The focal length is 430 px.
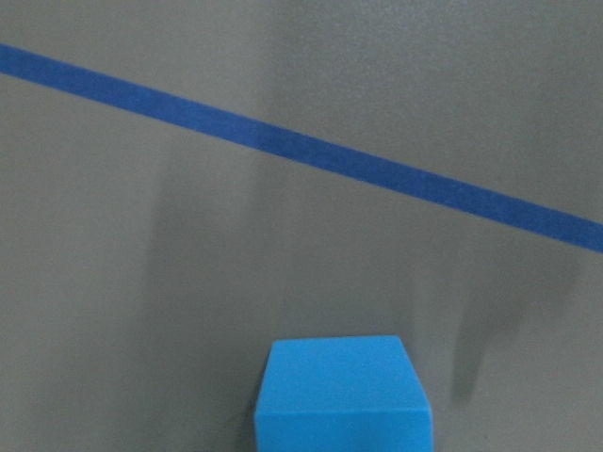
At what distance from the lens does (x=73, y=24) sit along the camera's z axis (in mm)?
155

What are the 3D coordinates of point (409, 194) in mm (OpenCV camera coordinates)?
(39, -11, 159)

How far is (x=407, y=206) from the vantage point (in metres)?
0.160

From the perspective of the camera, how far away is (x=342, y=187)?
160mm

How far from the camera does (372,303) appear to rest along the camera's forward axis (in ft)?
0.543

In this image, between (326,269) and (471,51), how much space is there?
0.306 ft

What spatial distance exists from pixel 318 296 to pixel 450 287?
5.0 cm

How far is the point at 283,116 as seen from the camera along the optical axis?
157mm

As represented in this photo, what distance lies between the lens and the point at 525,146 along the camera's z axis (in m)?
0.155

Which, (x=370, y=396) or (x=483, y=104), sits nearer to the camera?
(x=370, y=396)

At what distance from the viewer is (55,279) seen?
0.549 feet

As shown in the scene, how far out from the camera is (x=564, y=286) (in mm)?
162

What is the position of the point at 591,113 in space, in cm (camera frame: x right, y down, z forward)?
(10.2, -3.9, 15.3)

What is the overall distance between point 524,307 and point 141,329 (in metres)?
0.147

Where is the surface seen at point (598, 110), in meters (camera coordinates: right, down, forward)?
(0.105, -0.040, 0.153)

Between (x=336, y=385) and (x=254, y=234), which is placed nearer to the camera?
(x=336, y=385)

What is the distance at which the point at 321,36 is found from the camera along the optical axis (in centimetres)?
15.3

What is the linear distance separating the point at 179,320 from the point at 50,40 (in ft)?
0.372

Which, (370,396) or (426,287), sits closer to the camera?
(370,396)

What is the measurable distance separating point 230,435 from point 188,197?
0.097 meters
